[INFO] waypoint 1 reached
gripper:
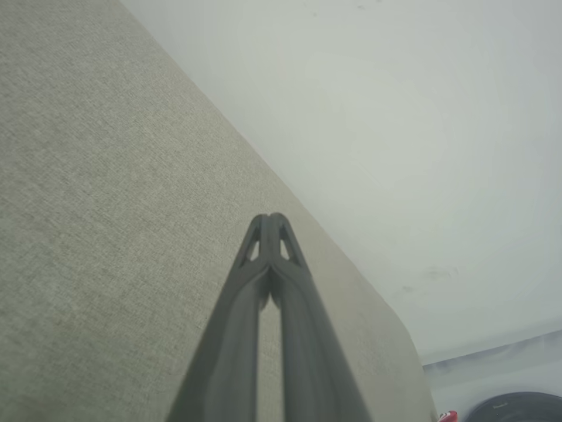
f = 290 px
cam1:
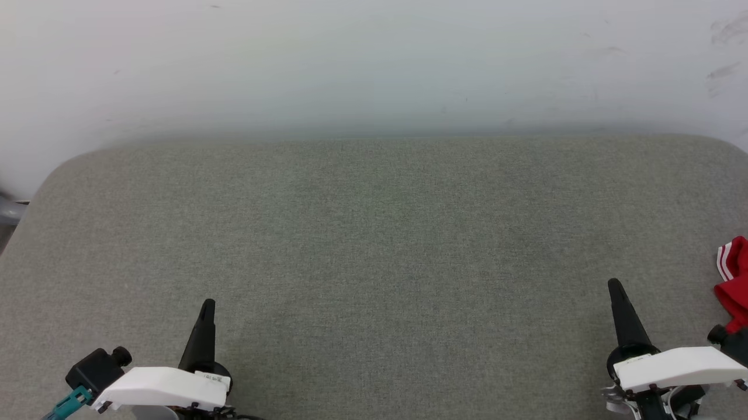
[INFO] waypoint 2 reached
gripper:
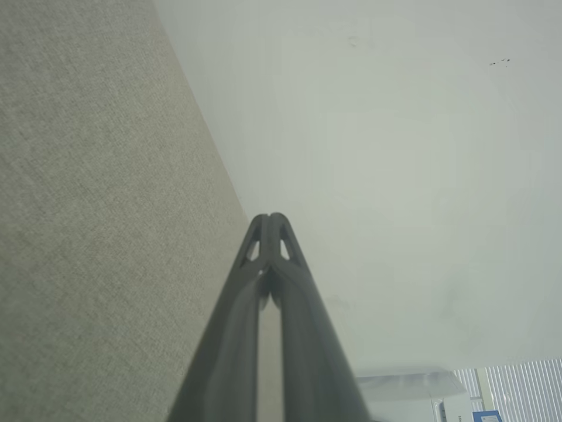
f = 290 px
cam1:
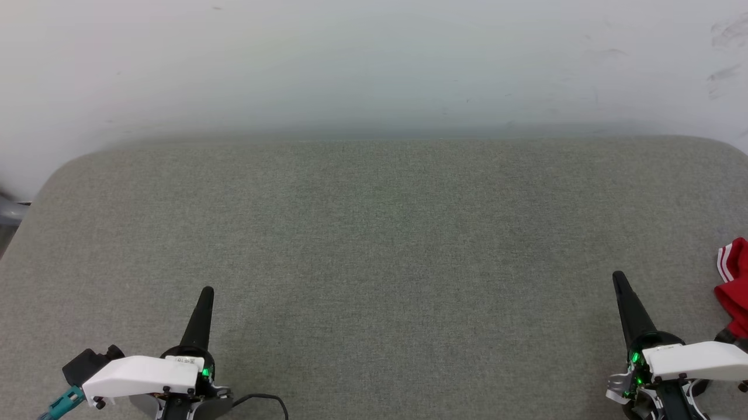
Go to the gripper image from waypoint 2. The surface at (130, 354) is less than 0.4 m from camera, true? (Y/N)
Y
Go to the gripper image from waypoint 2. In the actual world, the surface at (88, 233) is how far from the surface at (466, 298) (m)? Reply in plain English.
The surface at (88, 233) and the surface at (466, 298) sit about 0.942 m from each other.
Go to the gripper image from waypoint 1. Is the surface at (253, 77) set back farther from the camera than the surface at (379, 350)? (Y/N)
Y
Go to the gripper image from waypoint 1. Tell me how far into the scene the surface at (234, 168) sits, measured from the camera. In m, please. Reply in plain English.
The camera sees the surface at (234, 168) at a depth of 0.341 m.
